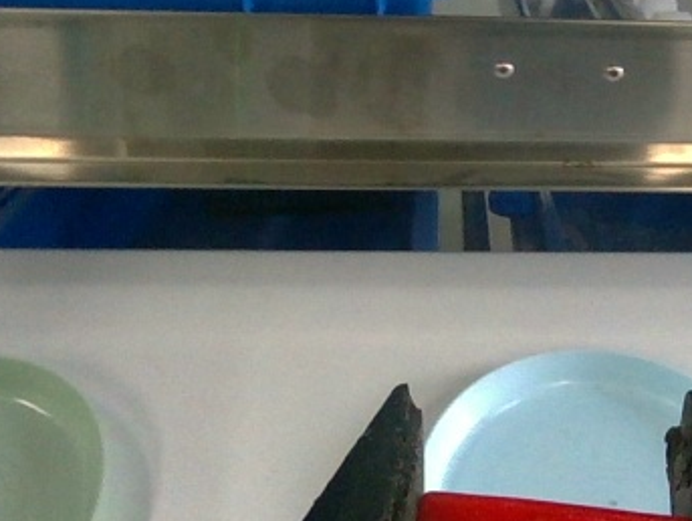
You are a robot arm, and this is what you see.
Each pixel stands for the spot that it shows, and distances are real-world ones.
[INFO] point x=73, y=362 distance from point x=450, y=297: 219 millimeters
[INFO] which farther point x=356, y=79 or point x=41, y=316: point x=41, y=316
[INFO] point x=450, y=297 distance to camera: 498 millimeters
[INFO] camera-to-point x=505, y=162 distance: 434 millimeters
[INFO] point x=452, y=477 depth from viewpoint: 399 millimeters
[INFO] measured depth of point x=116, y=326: 499 millimeters
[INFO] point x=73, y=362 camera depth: 479 millimeters
